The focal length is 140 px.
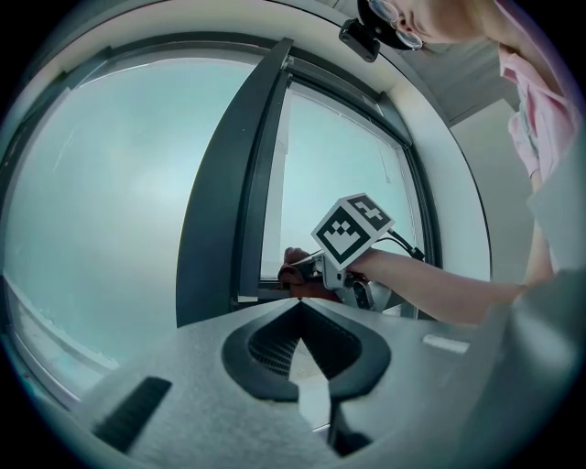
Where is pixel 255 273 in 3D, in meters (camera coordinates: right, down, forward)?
(-0.067, 0.066, 0.214)

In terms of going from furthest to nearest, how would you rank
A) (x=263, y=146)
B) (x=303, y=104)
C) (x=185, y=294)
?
(x=303, y=104), (x=263, y=146), (x=185, y=294)

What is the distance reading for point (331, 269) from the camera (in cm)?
17.5

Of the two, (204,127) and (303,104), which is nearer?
(204,127)

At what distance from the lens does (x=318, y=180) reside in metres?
0.40

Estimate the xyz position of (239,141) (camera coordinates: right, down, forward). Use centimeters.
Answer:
(-10.2, -16.3, 21.1)

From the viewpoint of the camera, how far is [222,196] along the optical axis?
0.19 meters

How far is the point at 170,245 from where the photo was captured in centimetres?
23.3

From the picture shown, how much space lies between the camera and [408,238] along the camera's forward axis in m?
0.57

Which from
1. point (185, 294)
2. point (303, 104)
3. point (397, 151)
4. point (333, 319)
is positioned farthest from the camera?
point (397, 151)

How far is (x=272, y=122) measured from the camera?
279mm

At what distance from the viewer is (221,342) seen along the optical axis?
0.05m

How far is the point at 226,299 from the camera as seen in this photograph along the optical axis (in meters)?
0.17

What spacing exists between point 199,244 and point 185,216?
0.04 metres

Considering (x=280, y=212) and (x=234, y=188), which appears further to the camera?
(x=280, y=212)

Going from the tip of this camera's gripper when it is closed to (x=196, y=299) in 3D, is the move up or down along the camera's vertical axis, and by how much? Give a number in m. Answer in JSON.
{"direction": "down", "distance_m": 0.036}

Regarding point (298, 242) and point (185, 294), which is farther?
point (298, 242)

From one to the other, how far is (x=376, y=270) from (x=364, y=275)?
0.059 feet

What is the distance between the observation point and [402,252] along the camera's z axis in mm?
527

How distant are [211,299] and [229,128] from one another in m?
0.29

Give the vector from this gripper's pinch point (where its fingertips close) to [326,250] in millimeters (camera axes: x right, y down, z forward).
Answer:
(30, -31, 61)

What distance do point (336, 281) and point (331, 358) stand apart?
10.4 cm

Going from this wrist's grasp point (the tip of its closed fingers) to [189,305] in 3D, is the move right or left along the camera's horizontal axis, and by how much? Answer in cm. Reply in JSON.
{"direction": "left", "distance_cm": 15.0}

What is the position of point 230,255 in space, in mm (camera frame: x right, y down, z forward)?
(-91, 31, 180)

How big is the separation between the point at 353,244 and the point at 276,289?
0.16m

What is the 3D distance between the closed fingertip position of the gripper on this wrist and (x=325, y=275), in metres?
0.08

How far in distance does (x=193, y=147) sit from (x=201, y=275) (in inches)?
13.03
